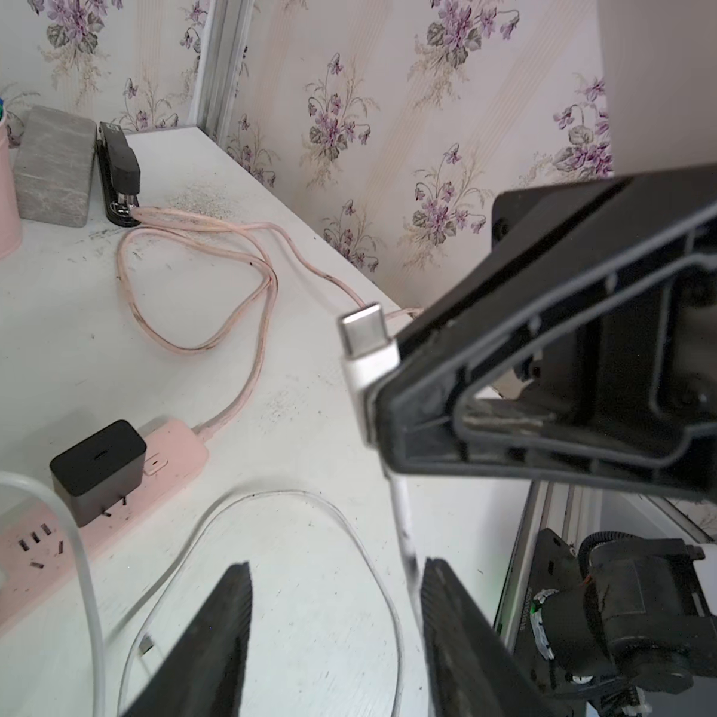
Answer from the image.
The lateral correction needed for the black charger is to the left.
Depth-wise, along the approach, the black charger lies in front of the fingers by 12 centimetres.
